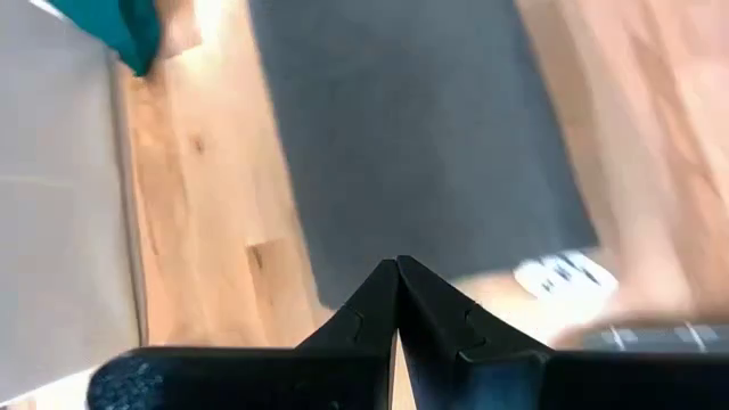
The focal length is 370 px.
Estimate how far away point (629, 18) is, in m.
0.222
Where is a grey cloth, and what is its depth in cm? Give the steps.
Pixel: (418, 129)
Edge pixels: (287, 156), (546, 92)
Size in the image = sqrt((546 - 287)**2 + (156 - 92)**2) = 267 px
Real size ~ 18.5 cm
Distance = focal length * real size / size in the image = 370 * 18.5 / 267 = 25.6 cm
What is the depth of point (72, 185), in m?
0.282
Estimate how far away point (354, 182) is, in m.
0.268
